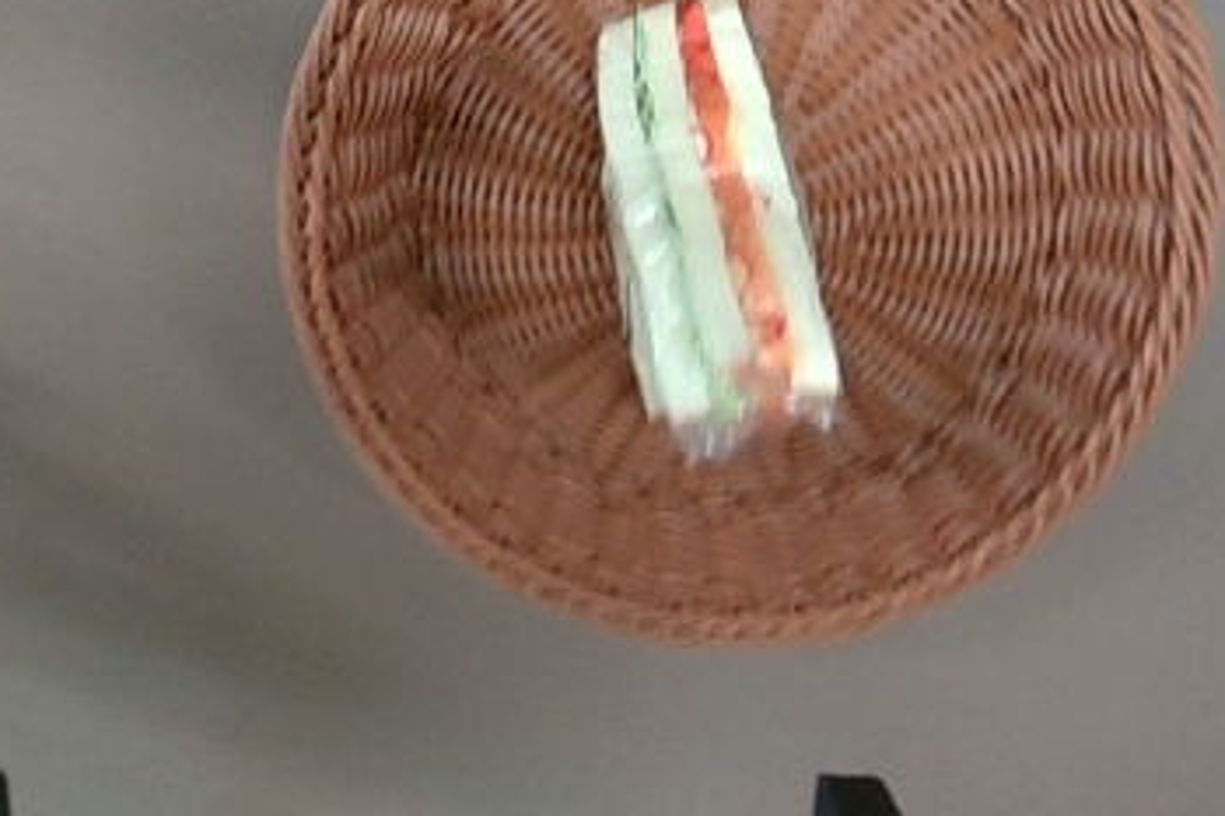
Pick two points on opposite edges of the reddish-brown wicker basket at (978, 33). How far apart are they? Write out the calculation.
Real size ≈ 28.8 cm
Edges: (285, 187), (1219, 187)
Size in the image = 1219 − 285 = 934 px
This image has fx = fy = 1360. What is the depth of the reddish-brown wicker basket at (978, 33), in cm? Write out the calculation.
Distance = focal length × real size / size in the image = 1360 × 28.8 / 934 = 41.9 cm
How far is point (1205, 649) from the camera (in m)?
0.522
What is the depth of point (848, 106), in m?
0.449
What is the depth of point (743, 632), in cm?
47.2
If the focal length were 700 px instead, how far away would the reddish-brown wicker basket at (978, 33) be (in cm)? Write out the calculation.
Distance = focal length × real size / size in the image = 700 × 28.8 / 934 = 21.6 cm
